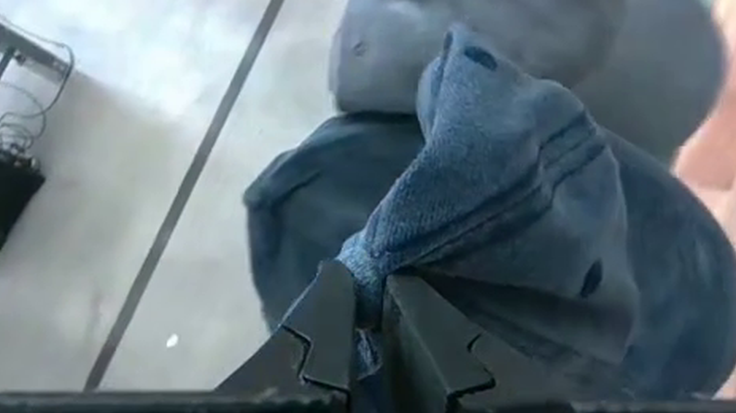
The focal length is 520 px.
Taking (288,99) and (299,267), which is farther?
(288,99)

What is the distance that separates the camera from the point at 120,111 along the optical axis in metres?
2.35

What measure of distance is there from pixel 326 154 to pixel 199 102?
1.99 metres

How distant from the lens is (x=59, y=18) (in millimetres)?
2878

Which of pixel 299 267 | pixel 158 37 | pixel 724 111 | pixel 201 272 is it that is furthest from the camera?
pixel 158 37

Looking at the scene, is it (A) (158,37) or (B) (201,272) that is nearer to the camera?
(B) (201,272)

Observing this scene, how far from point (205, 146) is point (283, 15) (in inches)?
24.40

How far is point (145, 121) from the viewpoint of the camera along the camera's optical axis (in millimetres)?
2242

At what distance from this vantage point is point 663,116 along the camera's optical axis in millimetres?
327

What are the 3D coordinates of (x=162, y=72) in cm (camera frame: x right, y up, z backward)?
(-95.2, 62.3, -230.1)

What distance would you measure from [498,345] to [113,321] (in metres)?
2.16

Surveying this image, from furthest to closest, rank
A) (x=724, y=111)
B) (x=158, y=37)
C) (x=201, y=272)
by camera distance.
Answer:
(x=158, y=37) → (x=201, y=272) → (x=724, y=111)

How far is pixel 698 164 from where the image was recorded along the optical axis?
0.48 m

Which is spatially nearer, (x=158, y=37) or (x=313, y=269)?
(x=313, y=269)

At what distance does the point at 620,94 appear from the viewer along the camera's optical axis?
0.32 m

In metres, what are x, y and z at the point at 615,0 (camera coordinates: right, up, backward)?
(0.139, 0.116, -0.303)

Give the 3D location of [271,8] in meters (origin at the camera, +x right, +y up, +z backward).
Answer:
(-0.406, 0.821, -2.103)

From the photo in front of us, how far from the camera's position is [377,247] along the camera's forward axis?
10.7 centimetres

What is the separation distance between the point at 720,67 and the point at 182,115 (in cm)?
209.4

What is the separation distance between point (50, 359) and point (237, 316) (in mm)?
1006

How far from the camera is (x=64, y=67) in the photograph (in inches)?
104.26

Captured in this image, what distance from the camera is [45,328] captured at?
210.7cm

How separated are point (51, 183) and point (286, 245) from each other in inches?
103.46
